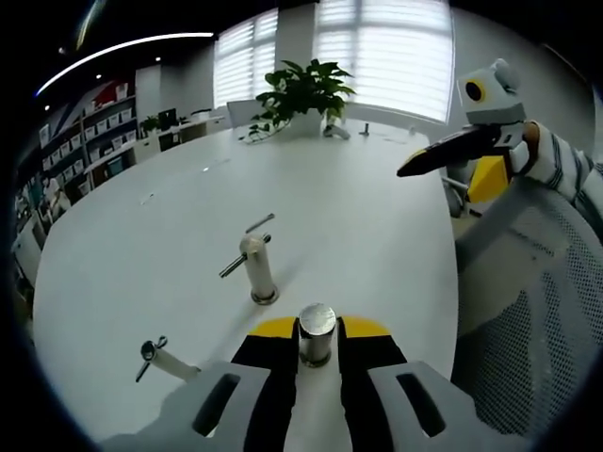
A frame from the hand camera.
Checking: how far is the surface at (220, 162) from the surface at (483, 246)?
Just about 0.624 metres.
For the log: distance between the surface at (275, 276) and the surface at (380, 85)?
Around 2.462 metres.
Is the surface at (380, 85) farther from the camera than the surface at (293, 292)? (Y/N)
Y
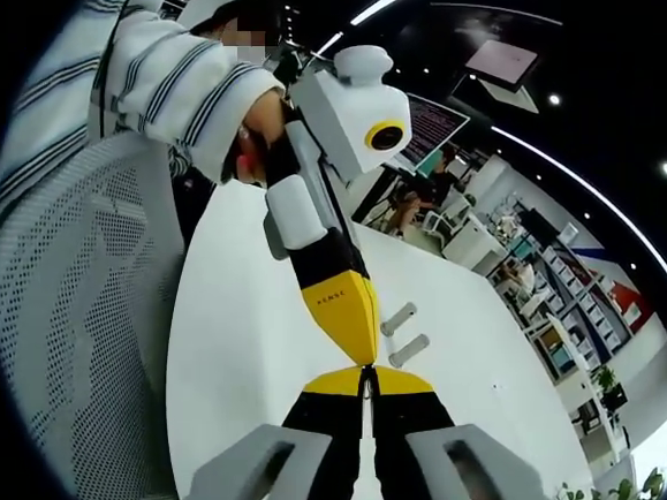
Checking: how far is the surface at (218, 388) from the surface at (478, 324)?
Just about 0.654 metres.
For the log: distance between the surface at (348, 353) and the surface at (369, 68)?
Around 0.161 metres.
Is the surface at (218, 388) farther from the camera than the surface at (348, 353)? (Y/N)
Y
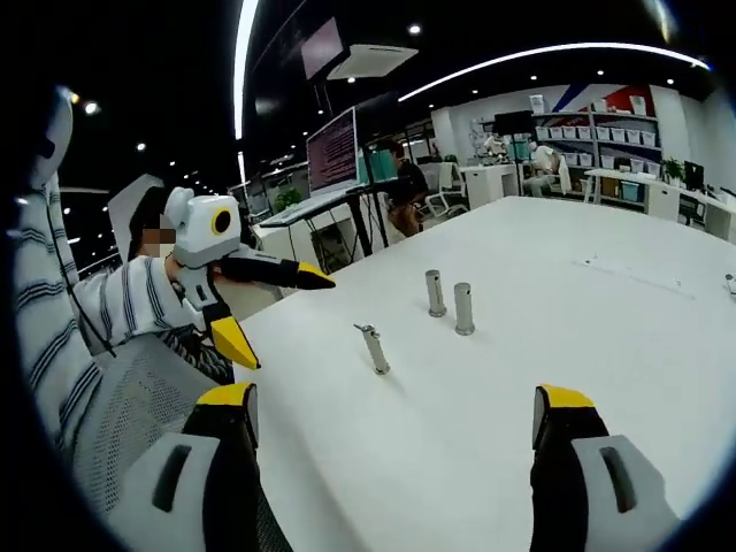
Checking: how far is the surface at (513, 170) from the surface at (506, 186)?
Just about 0.310 metres.
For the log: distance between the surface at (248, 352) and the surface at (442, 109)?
Around 6.606 metres.
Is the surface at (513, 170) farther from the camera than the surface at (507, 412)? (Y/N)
Y
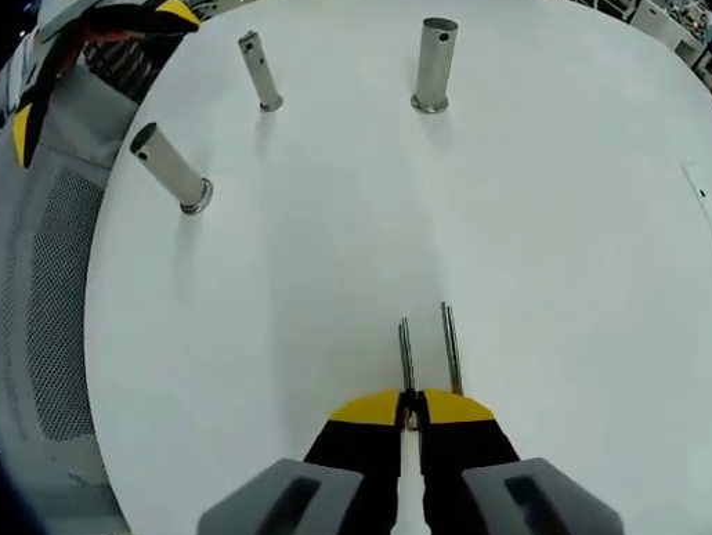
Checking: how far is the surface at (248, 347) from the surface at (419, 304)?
Just about 0.086 metres.
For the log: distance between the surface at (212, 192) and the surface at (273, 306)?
Around 0.089 metres.
